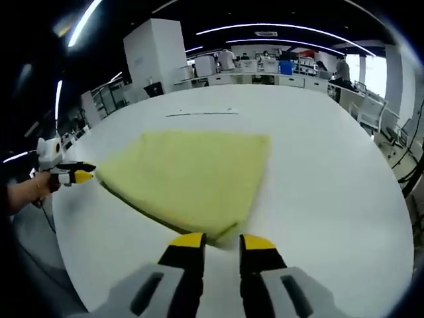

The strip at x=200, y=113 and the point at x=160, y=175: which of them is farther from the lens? strip at x=200, y=113
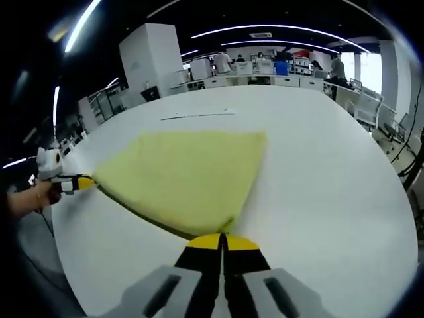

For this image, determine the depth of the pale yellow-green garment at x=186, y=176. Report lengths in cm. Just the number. 19.8
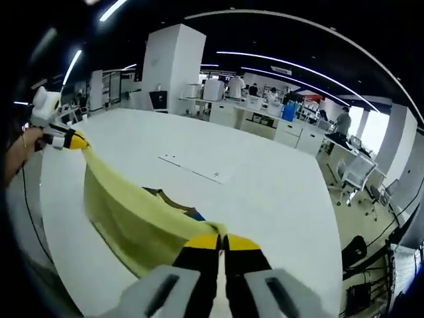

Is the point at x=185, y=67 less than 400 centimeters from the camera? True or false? True.
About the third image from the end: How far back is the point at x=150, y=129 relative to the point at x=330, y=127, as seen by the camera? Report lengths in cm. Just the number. 14.5
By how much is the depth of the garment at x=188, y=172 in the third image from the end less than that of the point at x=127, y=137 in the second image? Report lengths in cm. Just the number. 22.7
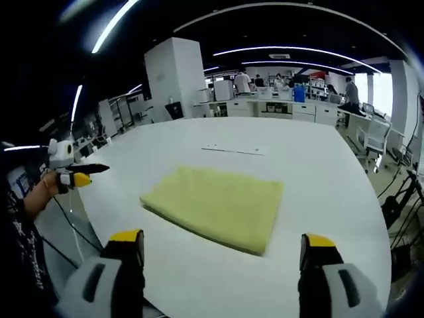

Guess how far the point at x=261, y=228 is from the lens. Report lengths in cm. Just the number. 26.8
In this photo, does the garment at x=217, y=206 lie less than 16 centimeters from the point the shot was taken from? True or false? False.
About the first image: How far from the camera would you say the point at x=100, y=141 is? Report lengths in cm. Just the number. 50.8
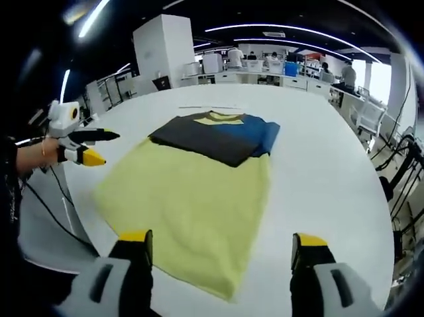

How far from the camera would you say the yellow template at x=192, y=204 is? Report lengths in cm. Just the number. 19.9
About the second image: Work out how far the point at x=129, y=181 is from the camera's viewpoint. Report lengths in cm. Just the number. 21.4
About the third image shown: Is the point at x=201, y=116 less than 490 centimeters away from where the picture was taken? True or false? True.
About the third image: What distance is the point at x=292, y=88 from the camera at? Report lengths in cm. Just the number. 495.0
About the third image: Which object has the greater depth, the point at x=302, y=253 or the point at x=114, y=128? point at x=114, y=128
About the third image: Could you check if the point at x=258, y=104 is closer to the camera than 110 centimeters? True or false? False.
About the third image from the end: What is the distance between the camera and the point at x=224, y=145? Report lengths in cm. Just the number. 72.1
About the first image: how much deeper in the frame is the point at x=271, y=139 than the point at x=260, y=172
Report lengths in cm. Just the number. 7.2
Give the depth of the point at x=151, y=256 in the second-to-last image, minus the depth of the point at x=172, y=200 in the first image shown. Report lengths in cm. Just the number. 5.8
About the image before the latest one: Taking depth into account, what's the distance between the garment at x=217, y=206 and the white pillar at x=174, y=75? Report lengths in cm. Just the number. 299.0
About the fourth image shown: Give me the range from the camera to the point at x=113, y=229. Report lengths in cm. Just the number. 29.8
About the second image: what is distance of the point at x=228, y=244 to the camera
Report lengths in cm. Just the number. 8.8
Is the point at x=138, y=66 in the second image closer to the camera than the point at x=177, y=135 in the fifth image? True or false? False.
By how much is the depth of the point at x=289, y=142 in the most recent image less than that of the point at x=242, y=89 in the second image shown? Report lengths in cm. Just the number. 43.1
